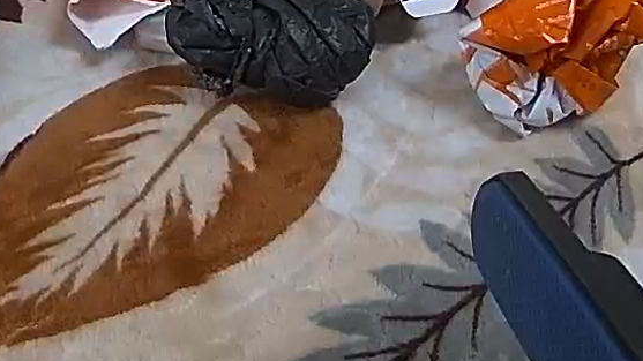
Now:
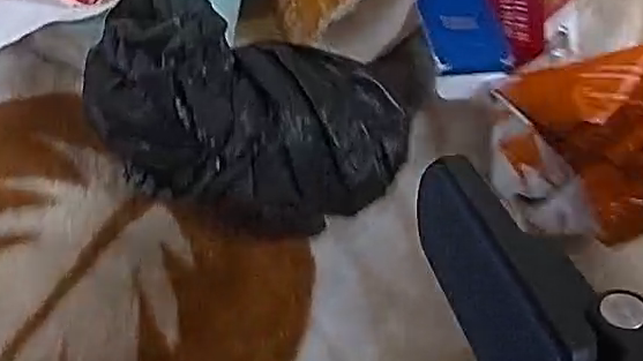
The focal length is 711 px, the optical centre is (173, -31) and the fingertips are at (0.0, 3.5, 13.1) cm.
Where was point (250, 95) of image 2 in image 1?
[264, 14]
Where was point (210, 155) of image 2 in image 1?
[244, 47]
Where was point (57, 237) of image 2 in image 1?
[171, 129]
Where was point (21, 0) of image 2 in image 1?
[125, 12]
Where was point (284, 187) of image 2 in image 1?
[297, 61]
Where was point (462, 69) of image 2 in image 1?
out of view
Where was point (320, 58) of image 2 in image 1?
out of view
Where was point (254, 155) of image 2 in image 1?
[272, 44]
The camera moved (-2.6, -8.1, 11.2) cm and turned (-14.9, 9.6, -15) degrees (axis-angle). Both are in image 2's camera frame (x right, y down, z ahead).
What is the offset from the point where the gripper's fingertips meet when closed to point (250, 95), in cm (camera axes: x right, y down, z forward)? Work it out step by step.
In image 1: (264, 14)
Lens distortion: small
Corrected for the turn = (264, 14) rotated by (14.9, -9.6, 15) degrees = (155, -164)
Parallax in y = -164 - 95 = -259 px
Pixels from centre = -164 - (-31) = -133 px
Depth = (focal length · move down - pixels from centre · move ahead) / parallax = (711 · (-8.1) - (-133) · 11.2) / (-259) = (-5759.1 - (-1489.6)) / (-259) = -4269.5 / (-259) = 16.5 cm
Right of the camera = (x - centre x) · depth / focal length = (250 - 173) · 16.5 / 711 = 1.8 cm
Down from the camera = (y - centre y) · depth / focal length = (95 - (-31)) · 16.5 / 711 = 2.9 cm
From the fingertips = (right, down, depth) - fingertips = (1.8, 2.9, 16.5) - (0.0, 3.5, 13.1) = (1.8, -0.6, 3.4) cm
Is that point where the fingertips would close? no
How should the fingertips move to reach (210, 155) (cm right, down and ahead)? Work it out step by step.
In image 1: (244, 47)
Lens distortion: small
Corrected for the turn = (244, 47) rotated by (14.9, -9.6, 15) degrees = (127, -137)
Parallax in y = -137 - 155 = -292 px
Pixels from centre = -137 - (-31) = -106 px
Depth = (focal length · move down - pixels from centre · move ahead) / parallax = (711 · (-8.1) - (-106) · 11.2) / (-292) = (-5759.1 - (-1187.2)) / (-292) = -4571.9 / (-292) = 15.7 cm
Right of the camera = (x - centre x) · depth / focal length = (210 - 173) · 15.7 / 711 = 0.8 cm
Down from the camera = (y - centre y) · depth / focal length = (155 - (-31)) · 15.7 / 711 = 4.1 cm
From the fingertips = (right, down, depth) - fingertips = (0.8, 4.1, 15.7) - (0.0, 3.5, 13.1) = (0.8, 0.6, 2.6) cm
Is that point where the fingertips would close? no
